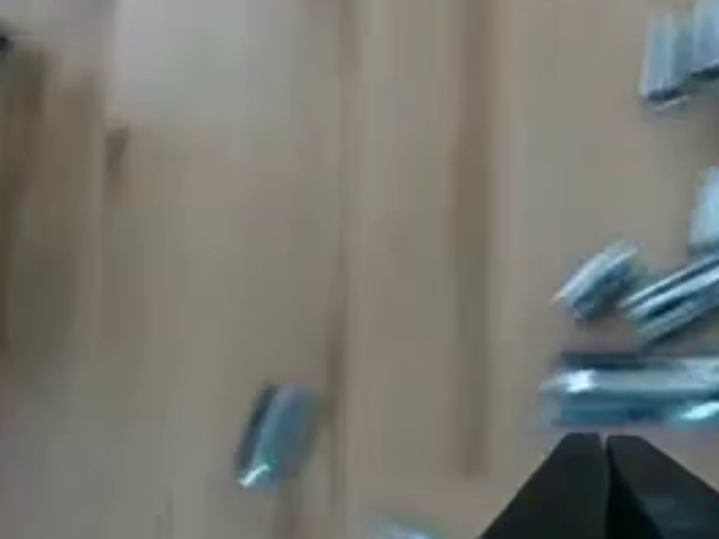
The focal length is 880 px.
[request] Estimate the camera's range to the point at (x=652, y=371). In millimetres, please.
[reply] 203 mm.
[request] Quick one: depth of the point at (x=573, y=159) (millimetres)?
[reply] 238 mm.
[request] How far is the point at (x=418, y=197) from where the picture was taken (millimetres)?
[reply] 256 mm.
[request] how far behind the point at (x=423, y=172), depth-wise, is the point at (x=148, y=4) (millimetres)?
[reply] 55 mm.
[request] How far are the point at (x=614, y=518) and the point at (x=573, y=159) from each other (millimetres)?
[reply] 167 mm.
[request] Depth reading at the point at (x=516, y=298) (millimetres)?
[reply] 237 mm.
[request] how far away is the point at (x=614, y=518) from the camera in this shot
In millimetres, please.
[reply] 84 mm.
